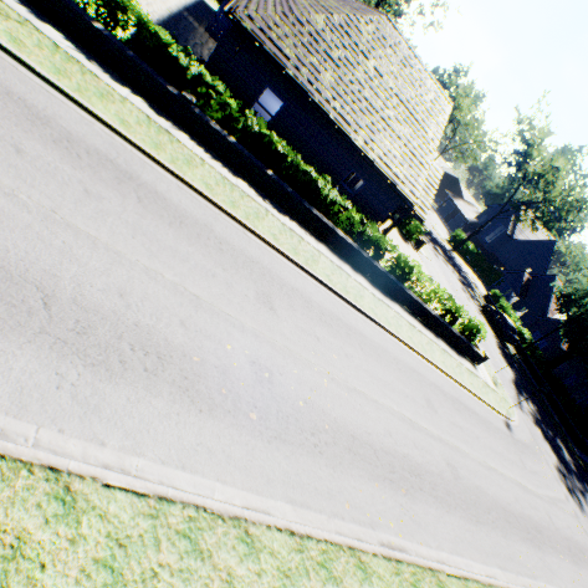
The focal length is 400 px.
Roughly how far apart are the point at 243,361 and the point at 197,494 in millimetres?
3162

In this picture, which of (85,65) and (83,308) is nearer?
(83,308)

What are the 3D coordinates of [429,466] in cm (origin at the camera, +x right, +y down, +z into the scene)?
(412, 524, 1144)

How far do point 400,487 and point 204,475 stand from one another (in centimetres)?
580

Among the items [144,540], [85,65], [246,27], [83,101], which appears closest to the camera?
[144,540]

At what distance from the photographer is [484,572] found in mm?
9894

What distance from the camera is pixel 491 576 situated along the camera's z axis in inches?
395

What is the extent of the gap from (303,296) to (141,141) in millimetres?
6354

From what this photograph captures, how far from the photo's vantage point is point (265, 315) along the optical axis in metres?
10.5

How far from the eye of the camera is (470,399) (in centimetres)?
1837

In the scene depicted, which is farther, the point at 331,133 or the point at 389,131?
the point at 389,131

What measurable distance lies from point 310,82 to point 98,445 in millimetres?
15623

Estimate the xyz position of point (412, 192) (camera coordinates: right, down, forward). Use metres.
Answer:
(5.86, -4.96, 19.56)

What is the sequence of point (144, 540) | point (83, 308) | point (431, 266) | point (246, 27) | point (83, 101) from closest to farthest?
point (144, 540), point (83, 308), point (83, 101), point (246, 27), point (431, 266)

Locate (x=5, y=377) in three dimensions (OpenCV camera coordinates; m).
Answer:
(-3.70, 1.10, 5.35)

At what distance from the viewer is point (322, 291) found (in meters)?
14.2

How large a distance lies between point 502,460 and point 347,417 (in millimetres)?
10588

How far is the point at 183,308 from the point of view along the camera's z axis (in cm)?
851

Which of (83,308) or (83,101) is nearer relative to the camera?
(83,308)

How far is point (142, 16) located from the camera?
1318cm

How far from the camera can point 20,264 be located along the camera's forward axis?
6606 mm

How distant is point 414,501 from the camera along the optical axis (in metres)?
9.77

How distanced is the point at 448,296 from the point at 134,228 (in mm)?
17008
